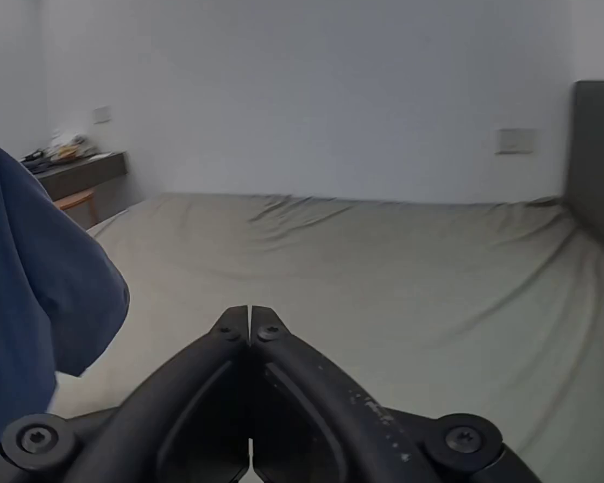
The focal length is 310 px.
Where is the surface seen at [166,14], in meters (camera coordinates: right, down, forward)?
(-0.669, -1.133, 1.153)

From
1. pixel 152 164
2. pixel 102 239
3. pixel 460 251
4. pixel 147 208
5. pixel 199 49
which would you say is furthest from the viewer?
pixel 152 164

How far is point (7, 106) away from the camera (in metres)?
1.318

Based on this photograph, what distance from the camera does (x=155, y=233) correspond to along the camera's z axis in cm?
111.6

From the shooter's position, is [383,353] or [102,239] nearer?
[383,353]

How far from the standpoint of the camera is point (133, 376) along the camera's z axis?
515mm

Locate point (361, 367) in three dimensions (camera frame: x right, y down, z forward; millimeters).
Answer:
(116, 241, 561)

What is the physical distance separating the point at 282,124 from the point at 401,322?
0.958 m

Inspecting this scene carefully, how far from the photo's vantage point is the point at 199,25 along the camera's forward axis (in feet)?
3.753

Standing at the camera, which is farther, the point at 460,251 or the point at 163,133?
the point at 163,133

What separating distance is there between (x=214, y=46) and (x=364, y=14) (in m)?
0.704

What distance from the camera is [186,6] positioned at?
111.2 cm

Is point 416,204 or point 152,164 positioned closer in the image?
point 416,204

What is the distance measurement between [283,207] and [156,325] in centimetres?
81.4

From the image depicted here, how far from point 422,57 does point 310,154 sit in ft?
2.023

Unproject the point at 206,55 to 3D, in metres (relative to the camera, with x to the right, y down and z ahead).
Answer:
(-0.434, -0.861, 1.207)

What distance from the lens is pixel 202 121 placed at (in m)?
1.361

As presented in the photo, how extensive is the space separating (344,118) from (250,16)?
62.2cm

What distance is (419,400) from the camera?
1.568 feet

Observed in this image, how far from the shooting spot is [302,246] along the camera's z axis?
3.320ft

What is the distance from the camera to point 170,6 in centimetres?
113.0

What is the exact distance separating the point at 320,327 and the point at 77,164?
4.985 ft

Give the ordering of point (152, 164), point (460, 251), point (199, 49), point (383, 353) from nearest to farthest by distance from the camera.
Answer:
1. point (383, 353)
2. point (460, 251)
3. point (199, 49)
4. point (152, 164)
